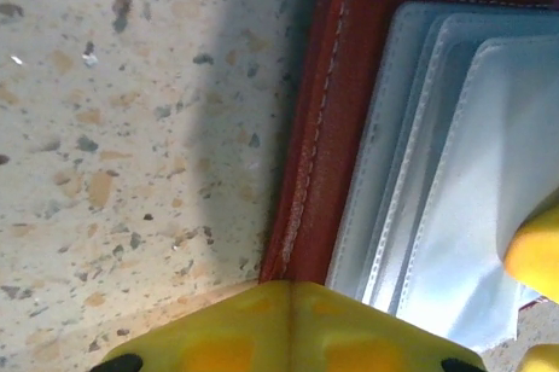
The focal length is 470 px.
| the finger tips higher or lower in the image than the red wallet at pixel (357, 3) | lower |
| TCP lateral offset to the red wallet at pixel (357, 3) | right by 1.0cm |
